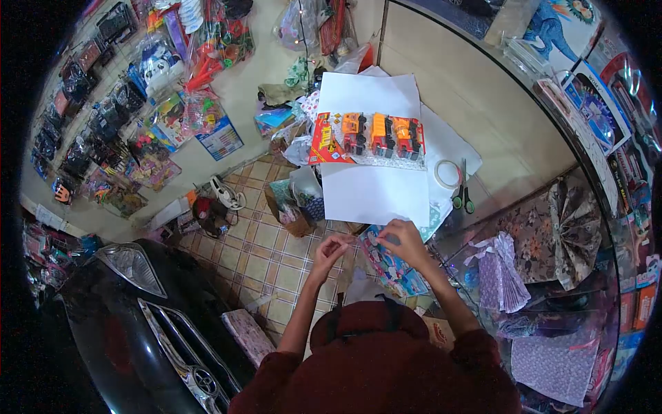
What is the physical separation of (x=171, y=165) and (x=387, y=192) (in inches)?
61.08

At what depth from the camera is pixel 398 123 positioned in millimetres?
554

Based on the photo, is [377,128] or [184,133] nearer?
[377,128]

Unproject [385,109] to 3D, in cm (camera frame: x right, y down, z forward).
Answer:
(12.6, -29.8, 60.9)

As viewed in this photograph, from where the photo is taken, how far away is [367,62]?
63.5 centimetres

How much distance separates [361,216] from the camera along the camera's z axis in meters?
0.57

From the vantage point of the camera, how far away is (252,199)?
156.9 centimetres

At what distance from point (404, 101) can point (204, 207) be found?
143.5 cm

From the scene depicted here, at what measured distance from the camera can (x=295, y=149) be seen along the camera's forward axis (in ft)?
3.59

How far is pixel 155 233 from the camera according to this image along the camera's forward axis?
50.50 inches

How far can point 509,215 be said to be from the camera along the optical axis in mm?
440

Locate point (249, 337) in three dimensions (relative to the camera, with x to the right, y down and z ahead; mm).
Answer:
(-498, 684, 858)

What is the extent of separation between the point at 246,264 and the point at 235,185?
66.5 cm

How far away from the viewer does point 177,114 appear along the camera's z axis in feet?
2.79

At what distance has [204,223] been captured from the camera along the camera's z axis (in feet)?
4.42

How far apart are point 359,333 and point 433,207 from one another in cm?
34.8

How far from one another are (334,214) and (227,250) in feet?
4.13

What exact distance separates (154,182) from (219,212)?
604 mm

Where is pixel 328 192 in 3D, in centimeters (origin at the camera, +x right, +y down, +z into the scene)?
(-5.0, -3.8, 63.9)
